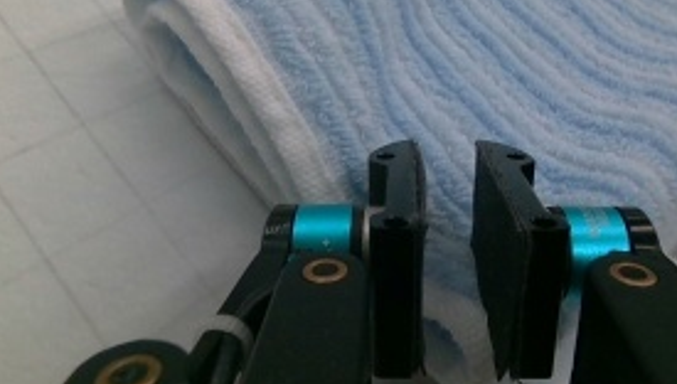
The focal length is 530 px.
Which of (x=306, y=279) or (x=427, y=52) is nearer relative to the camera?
(x=306, y=279)

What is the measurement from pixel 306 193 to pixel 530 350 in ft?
0.148

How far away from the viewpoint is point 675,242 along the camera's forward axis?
0.138 metres

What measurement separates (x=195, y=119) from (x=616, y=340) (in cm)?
9.3

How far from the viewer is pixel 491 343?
90 millimetres

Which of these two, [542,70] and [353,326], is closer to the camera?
[353,326]

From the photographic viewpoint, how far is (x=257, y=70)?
9.4cm

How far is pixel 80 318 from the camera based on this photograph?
101mm

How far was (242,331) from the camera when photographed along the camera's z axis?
0.219 feet

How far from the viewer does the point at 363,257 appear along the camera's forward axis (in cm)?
7.7

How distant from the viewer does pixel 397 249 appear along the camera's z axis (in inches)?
2.88

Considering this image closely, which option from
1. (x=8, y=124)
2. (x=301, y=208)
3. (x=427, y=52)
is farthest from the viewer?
(x=427, y=52)

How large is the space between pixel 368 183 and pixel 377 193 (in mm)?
11

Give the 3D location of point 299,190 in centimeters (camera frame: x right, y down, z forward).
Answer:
(-0.7, 0.0, 9.6)

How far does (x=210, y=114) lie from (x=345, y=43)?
3.2 centimetres

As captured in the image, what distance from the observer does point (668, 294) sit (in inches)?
2.42

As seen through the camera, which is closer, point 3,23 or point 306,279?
point 306,279

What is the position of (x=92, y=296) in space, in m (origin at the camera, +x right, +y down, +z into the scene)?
(-0.045, 0.019, 0.103)

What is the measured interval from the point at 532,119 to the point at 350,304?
3.55 inches

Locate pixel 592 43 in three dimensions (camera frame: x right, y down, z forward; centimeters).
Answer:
(7.9, -4.7, 15.7)

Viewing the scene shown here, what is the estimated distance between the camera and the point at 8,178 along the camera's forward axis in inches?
4.37

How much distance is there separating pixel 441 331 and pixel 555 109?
0.074m

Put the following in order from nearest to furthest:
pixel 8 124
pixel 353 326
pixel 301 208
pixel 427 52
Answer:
pixel 353 326, pixel 301 208, pixel 8 124, pixel 427 52
